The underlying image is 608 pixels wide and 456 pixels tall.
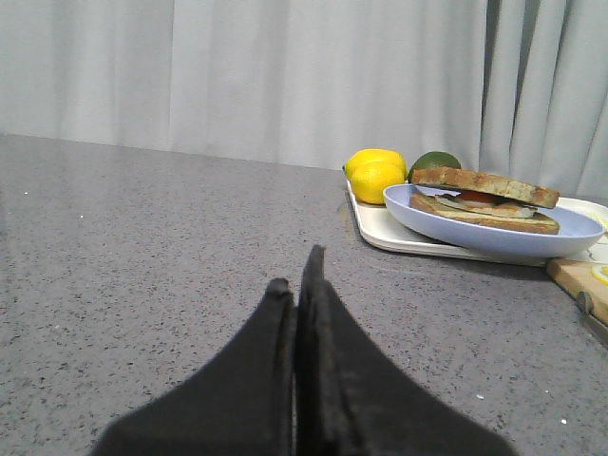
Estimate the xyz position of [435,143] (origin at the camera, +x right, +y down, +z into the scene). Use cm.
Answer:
(22.1, -10.7, 79.1)

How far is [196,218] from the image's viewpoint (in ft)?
1.617

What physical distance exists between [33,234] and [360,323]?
0.296 metres

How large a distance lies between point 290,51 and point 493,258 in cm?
45.6

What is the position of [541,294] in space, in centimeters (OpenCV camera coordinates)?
(20.4, 7.6, 40.5)

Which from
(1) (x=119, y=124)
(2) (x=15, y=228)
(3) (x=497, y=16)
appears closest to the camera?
(2) (x=15, y=228)

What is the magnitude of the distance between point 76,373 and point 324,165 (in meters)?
0.592

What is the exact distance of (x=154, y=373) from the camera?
0.258m

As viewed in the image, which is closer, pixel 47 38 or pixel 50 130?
pixel 47 38

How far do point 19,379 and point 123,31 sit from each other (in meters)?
0.613

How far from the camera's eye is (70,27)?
72.1 centimetres

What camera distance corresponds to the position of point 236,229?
478 mm

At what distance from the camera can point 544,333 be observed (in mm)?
342

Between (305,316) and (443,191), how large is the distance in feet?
1.652

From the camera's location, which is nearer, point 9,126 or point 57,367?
point 57,367

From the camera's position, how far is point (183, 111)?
0.763 meters

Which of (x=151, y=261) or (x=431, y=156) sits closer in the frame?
(x=151, y=261)

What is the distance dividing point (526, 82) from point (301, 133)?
372 mm

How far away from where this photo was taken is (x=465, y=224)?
0.418 meters

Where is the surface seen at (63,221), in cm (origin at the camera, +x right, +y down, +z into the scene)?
(-23.1, 1.4, 44.8)

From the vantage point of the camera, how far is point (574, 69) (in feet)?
2.456

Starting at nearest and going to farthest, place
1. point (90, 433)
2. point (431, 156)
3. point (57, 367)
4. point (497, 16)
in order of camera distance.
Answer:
point (90, 433) → point (57, 367) → point (431, 156) → point (497, 16)

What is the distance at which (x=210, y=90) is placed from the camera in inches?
29.60
